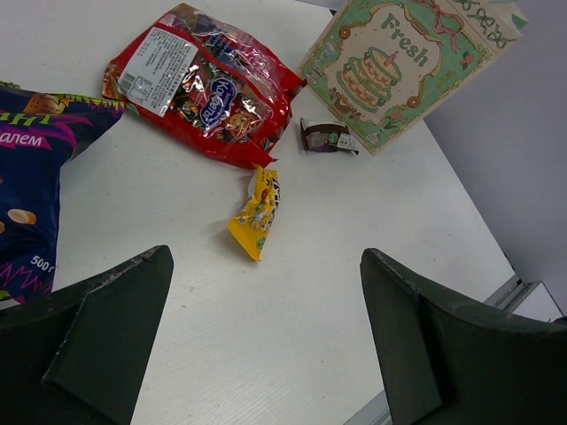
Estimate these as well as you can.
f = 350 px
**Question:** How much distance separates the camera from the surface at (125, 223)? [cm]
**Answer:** around 36.0 cm

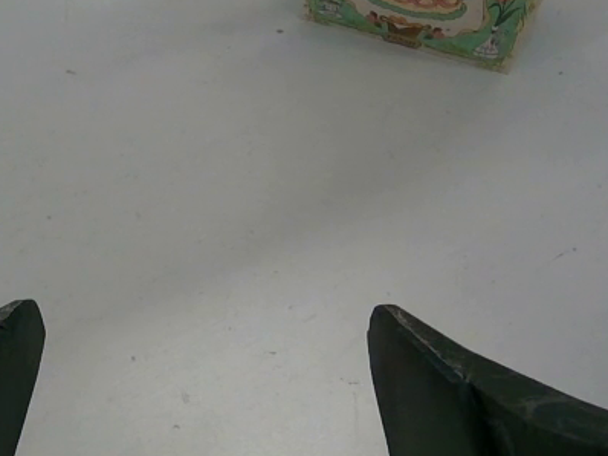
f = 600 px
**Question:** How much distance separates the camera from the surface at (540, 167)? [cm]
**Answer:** around 53.0 cm

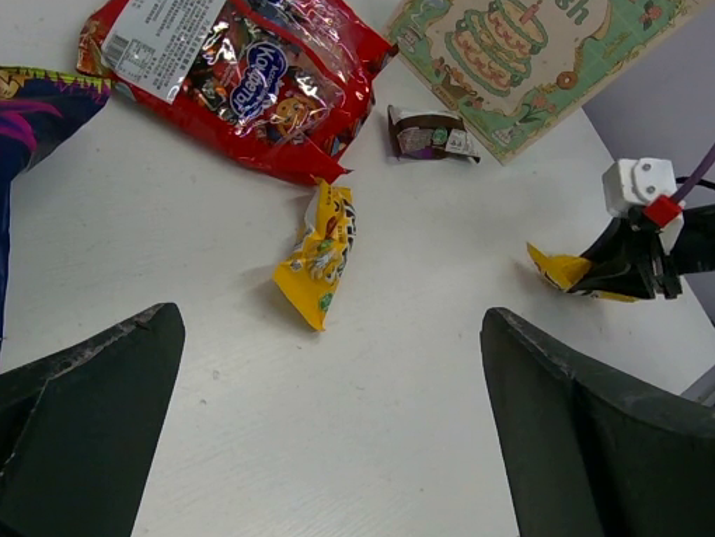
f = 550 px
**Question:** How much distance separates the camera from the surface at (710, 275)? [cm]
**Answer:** around 76.7 cm

